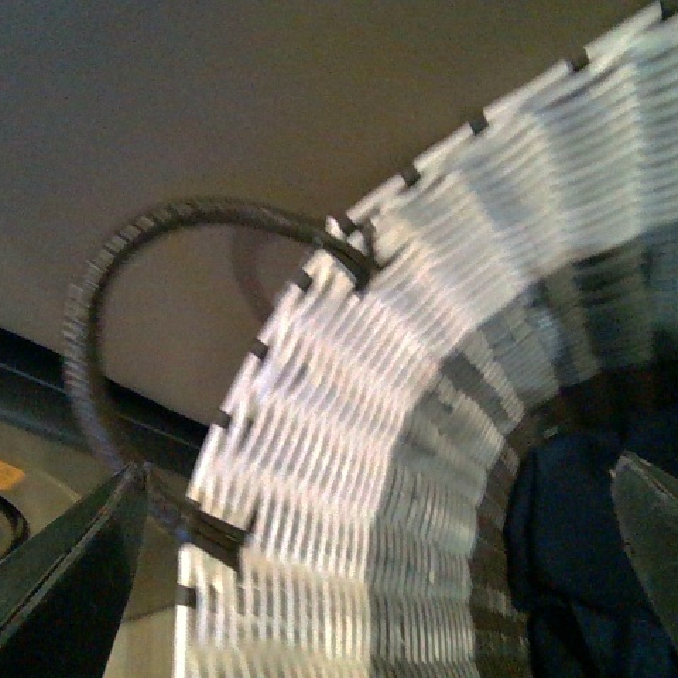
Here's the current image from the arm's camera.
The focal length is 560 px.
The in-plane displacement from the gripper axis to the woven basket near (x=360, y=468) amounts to 1.4 cm to the right and 13.8 cm down.
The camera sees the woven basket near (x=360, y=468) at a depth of 30.1 cm.
